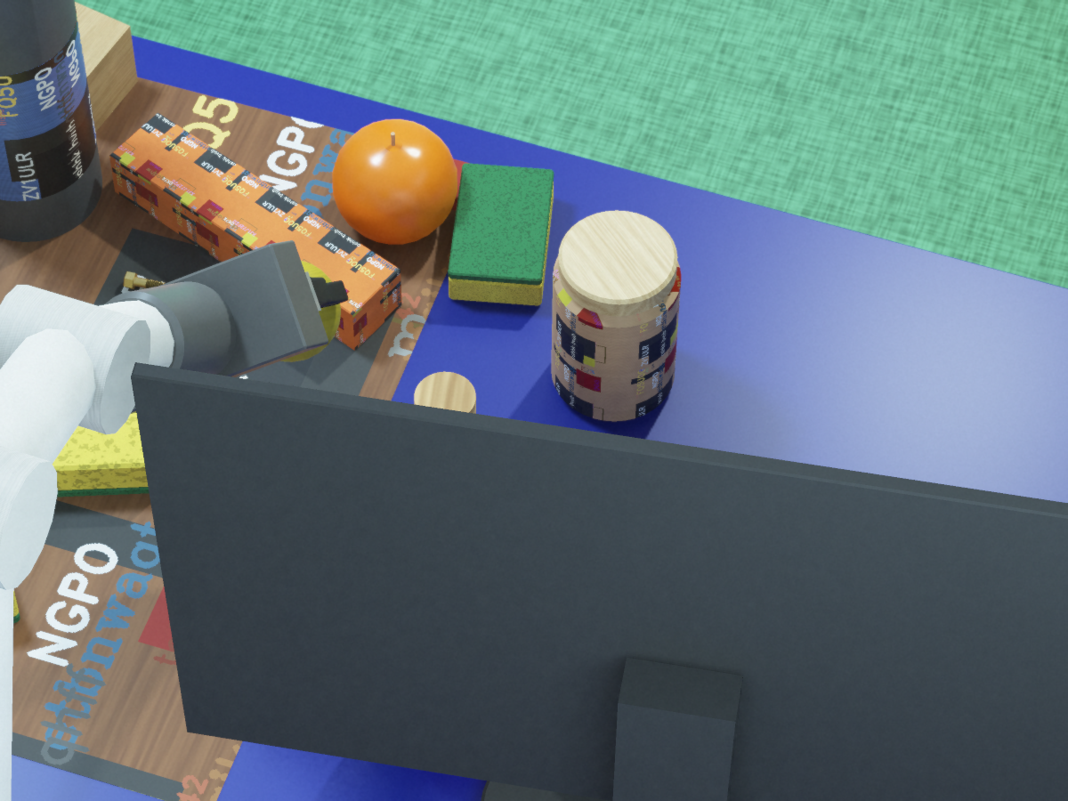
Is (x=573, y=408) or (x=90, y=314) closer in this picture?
(x=90, y=314)

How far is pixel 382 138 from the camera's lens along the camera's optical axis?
2002mm

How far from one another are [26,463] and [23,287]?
20.1cm

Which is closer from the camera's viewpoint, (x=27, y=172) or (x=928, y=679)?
(x=928, y=679)

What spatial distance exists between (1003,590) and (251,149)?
2.571 ft

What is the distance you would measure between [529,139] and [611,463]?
1821mm

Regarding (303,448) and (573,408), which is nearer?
(303,448)

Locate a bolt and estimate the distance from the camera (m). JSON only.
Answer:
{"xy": [138, 281], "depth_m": 2.017}

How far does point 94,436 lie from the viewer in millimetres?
1922

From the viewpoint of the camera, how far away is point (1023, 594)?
1.447 metres

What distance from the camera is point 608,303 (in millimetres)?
1872

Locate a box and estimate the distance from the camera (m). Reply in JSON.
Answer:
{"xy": [248, 218], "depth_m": 2.008}

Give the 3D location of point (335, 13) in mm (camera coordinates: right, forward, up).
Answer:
(-199, 3315, 387)

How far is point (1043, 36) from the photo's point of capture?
10.835ft

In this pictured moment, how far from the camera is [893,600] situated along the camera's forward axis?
146.9 cm

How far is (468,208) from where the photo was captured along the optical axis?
2.025 metres

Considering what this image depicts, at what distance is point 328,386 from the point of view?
1.981 meters

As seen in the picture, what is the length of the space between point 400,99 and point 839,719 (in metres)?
1.769

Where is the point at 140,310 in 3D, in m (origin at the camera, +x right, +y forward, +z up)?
(-0.195, 1.638, 0.045)
